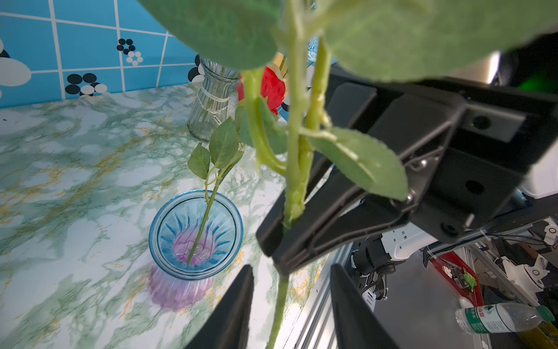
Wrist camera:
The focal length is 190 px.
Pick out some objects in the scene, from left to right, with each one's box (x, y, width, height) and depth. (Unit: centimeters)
1. clear glass vase: [187, 57, 52, 84]; 50.9 cm
2. plastic bottle: [455, 302, 100, 32]; 56.8 cm

